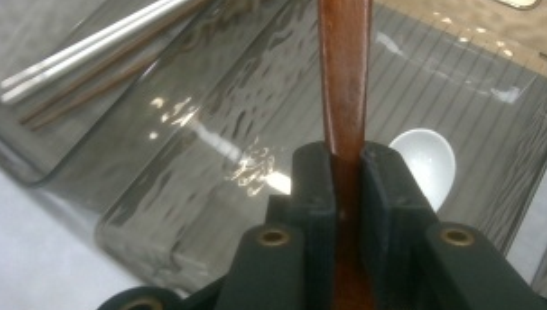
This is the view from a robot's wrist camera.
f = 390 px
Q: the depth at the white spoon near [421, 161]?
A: approximately 22.3 centimetres
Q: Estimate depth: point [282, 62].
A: approximately 24.7 centimetres
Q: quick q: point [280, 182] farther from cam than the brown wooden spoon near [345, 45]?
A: yes
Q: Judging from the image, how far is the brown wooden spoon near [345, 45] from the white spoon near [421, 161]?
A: approximately 16.3 centimetres
